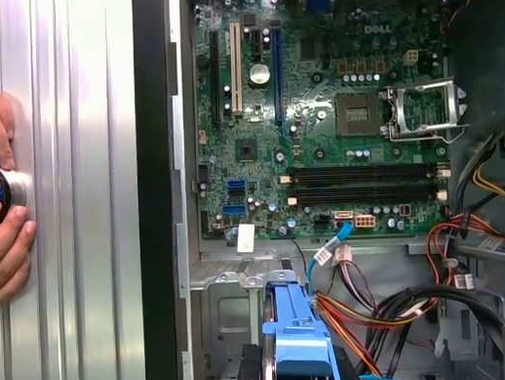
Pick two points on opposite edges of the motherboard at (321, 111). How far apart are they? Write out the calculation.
Real size ≈ 22.4 cm
Opposite edges: (320, 4), (324, 234)
Apparent size = √((324 - 320)² + (234 - 4)²) = 230 px
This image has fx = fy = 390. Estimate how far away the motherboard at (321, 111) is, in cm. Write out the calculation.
Depth = focal length × real size / apparent size = 390 × 22.4 / 230 = 38.0 cm
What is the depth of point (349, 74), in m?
0.38
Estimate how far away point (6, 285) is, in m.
0.38
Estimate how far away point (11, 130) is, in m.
0.40
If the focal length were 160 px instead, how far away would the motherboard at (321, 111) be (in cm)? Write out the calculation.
Depth = focal length × real size / apparent size = 160 × 22.4 / 230 = 15.6 cm
